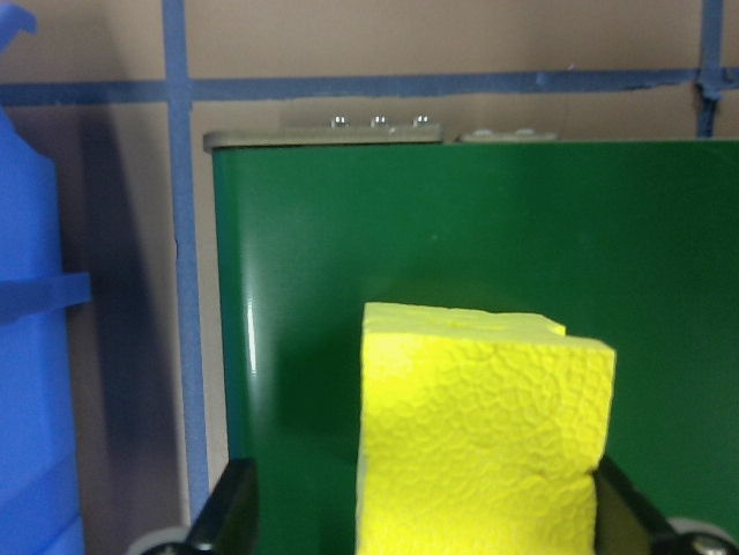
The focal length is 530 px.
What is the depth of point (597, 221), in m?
0.179
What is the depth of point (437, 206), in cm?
17.8
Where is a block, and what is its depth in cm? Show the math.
Position in the image: (479, 438)
Edges: (361, 428), (607, 436)
Size in pixels = sqrt((607 - 361)^2 + (436 - 428)^2) = 246 px
Actual size: about 6.0 cm
Depth = focal length * actual size / size in pixels = 530 * 6.0 / 246 = 12.9 cm
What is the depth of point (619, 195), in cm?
17.8
